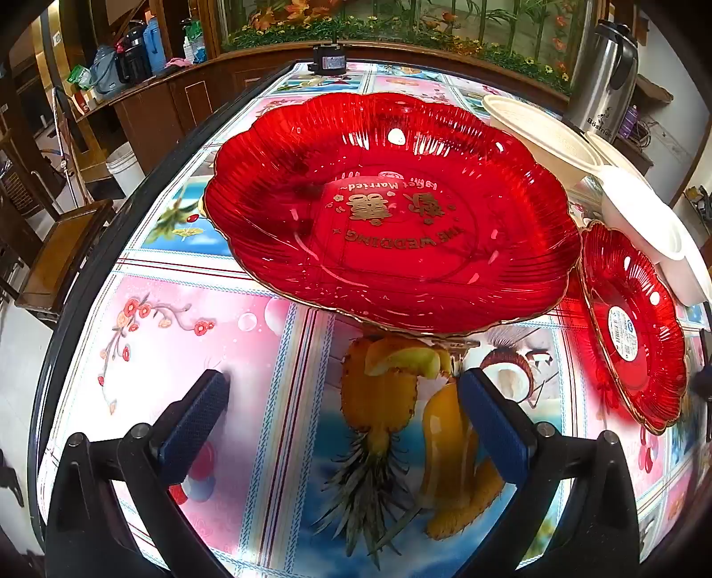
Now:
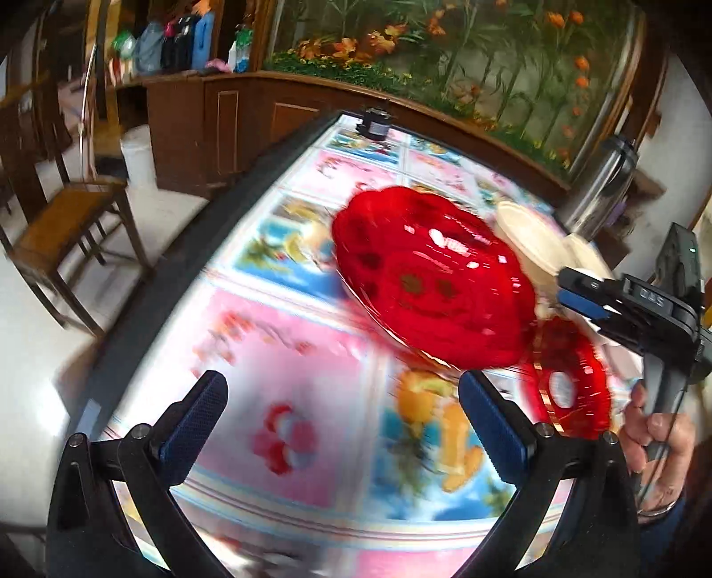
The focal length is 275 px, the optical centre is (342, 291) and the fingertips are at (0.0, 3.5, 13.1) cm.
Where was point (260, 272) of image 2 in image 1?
[167, 243]
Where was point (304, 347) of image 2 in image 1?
[203, 326]
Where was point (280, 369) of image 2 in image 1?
[174, 361]
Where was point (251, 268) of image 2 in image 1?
[159, 241]
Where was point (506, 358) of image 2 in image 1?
[537, 296]
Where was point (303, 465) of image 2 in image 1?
[201, 494]
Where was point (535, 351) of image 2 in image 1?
[582, 279]
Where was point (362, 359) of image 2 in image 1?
[284, 333]
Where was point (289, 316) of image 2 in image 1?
[191, 289]
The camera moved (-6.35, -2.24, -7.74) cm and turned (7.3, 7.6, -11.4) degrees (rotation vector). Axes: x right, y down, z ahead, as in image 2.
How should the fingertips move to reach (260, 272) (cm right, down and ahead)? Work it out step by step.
Same point in image 1: (167, 243)
Lens distortion: too large to triangulate
Estimated depth ≈ 22.2 cm
Right of the camera ≈ -6.9 cm
Down from the camera ≈ -1.6 cm
Offset = (right, down, depth) − fingertips = (-6.9, -1.6, 22.2) − (0.0, 3.5, 13.1) = (-6.9, -5.1, 9.1) cm
Between the fingers? no
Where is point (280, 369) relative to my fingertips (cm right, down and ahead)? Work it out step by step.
Same point in image 1: (174, 361)
Lens distortion: too large to triangulate
Estimated depth ≈ 17.6 cm
Right of the camera ≈ -4.1 cm
Down from the camera ≈ 5.3 cm
Offset = (right, down, depth) − fingertips = (-4.1, 5.3, 17.6) − (0.0, 3.5, 13.1) = (-4.1, 1.8, 4.5) cm
Between the fingers? no
